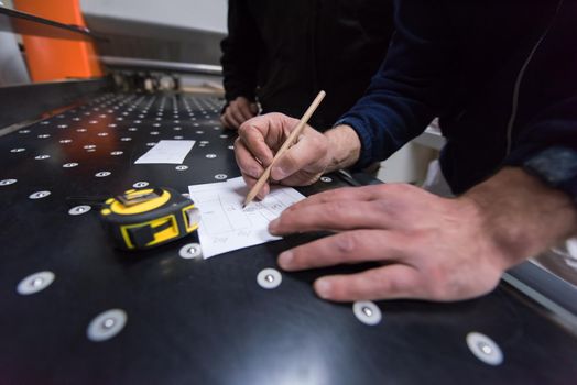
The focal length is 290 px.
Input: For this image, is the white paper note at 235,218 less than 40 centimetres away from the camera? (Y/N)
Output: Y.
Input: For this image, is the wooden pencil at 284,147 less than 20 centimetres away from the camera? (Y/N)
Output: N.
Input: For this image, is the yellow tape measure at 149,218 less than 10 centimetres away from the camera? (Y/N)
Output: N.
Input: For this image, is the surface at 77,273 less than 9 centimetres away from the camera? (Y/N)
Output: N.
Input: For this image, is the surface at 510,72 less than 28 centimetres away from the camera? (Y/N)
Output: N.
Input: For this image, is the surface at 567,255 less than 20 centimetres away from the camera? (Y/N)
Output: N.
